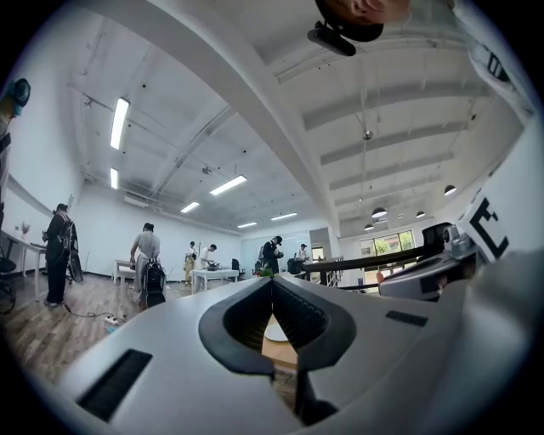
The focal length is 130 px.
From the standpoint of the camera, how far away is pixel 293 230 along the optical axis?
6.15 m

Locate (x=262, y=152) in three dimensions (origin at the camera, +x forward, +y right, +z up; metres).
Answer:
(3.143, -0.264, 1.661)

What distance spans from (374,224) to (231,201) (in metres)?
7.58

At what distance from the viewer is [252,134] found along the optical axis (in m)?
2.61

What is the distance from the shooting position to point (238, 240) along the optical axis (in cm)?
742.5

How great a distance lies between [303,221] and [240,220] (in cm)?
374.0

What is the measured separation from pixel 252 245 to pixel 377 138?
22.111 ft

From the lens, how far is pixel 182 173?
139.51 inches

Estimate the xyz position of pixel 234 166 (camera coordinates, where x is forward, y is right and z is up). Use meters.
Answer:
(3.542, -1.117, 1.467)

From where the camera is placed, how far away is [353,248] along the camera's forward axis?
21.329ft

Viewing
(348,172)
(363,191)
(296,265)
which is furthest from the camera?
(363,191)

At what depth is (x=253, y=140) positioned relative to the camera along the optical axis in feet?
9.10

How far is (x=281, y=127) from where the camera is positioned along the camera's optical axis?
105.6 centimetres

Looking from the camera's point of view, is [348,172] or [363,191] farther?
[363,191]

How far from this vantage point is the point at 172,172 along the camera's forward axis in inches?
126.87

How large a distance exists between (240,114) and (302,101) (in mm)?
1920

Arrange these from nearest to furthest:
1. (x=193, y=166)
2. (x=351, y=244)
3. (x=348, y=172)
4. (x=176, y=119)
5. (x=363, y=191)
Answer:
(x=176, y=119), (x=193, y=166), (x=348, y=172), (x=363, y=191), (x=351, y=244)

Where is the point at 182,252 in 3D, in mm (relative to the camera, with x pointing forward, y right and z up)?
(4915, -3993, -1635)

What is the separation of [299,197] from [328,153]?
8.169 feet

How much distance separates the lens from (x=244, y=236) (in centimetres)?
717.9

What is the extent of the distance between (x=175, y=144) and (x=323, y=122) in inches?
129.57

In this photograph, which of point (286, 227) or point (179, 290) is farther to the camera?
point (286, 227)

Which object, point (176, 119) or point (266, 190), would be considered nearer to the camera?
point (176, 119)
